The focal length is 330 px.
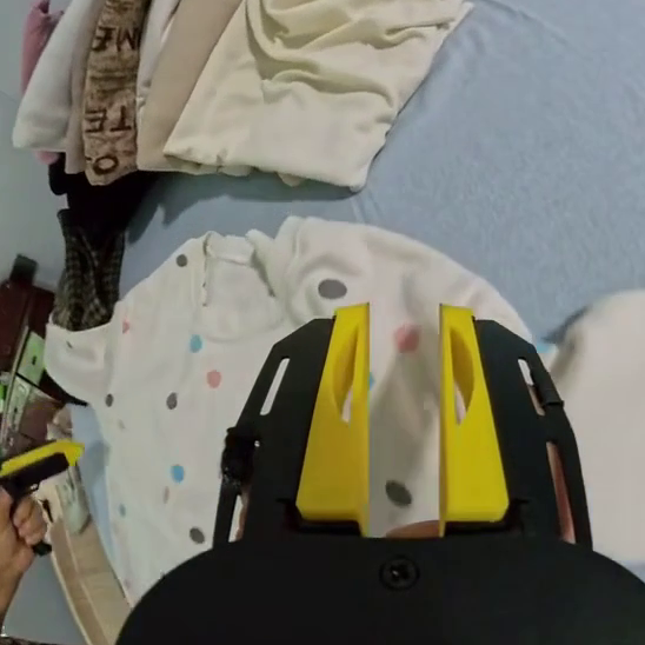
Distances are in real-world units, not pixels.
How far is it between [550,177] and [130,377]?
545mm

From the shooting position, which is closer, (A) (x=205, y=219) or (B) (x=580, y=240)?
(B) (x=580, y=240)

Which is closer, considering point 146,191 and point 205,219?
point 205,219

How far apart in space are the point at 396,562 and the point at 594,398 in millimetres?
165

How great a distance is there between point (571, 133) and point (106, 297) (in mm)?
702

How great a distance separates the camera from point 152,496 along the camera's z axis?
1.253ft

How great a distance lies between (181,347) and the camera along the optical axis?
0.376m

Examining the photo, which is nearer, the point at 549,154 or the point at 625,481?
the point at 625,481

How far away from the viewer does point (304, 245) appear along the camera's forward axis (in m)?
0.270

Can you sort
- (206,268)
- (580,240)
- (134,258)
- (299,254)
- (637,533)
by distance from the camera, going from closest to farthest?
1. (637,533)
2. (580,240)
3. (299,254)
4. (206,268)
5. (134,258)

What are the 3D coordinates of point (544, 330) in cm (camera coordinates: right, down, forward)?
(14.6, 0.5, 18.5)

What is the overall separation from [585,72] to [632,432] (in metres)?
0.338

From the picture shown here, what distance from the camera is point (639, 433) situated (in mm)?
125

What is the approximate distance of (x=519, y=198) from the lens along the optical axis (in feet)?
0.707

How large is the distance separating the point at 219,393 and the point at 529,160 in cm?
36.0

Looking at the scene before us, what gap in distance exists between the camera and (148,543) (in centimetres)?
38.1

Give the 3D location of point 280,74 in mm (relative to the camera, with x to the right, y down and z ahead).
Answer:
(-65, -289, 332)

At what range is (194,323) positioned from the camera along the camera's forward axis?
1.213 ft

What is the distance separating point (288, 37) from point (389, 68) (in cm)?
13.4

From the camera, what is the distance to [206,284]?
374mm

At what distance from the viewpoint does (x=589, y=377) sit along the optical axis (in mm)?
138

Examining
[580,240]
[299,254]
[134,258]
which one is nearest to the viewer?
[580,240]

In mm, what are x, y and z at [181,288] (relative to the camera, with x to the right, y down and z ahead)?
(-177, -41, 402)
